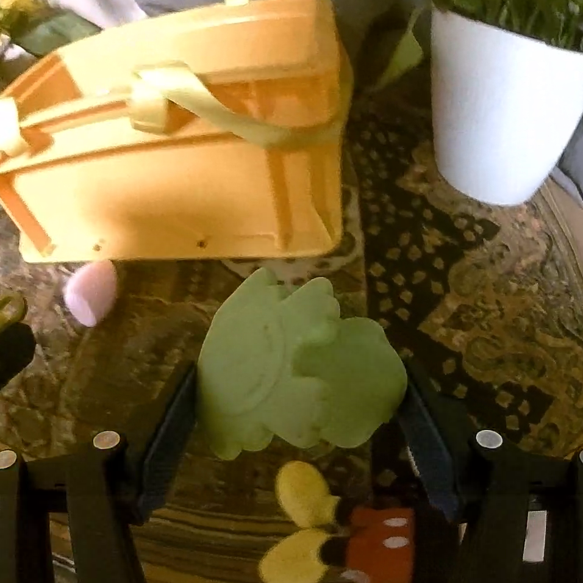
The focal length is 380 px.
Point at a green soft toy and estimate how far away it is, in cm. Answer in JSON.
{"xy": [296, 373], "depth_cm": 8.9}
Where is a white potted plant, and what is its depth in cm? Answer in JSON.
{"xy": [523, 24], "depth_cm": 19.6}
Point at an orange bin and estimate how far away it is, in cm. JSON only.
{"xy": [185, 133], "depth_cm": 18.3}
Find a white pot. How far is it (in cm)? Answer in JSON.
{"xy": [510, 95], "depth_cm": 20.4}
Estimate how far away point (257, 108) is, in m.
0.168
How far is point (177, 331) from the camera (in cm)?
24.2
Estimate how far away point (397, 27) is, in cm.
33.8
